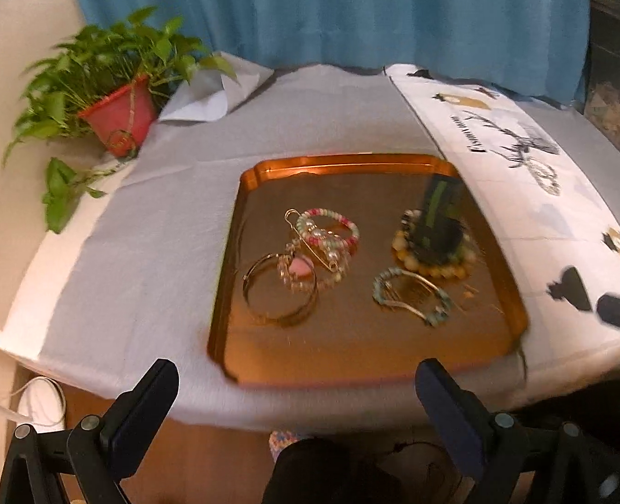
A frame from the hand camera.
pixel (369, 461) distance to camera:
53 centimeters
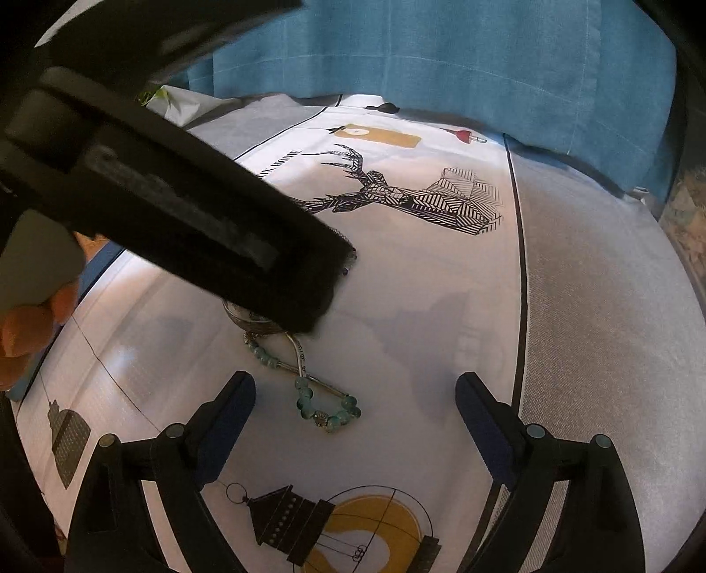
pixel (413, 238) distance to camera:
18 centimeters
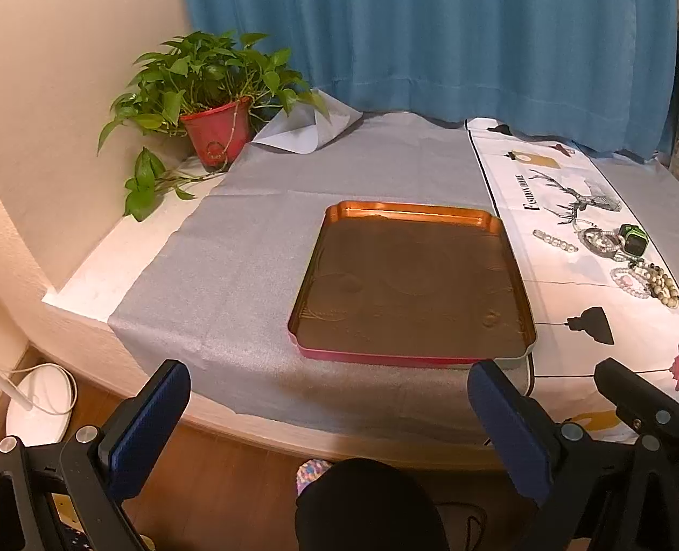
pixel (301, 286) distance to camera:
36 centimeters
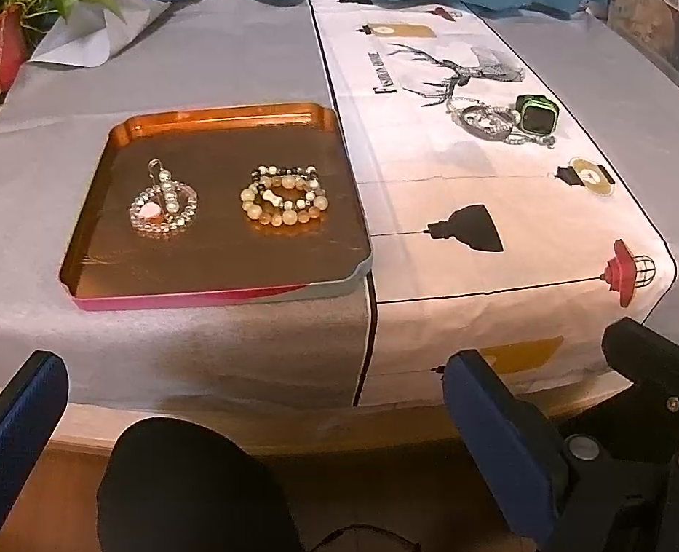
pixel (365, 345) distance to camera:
34 centimeters
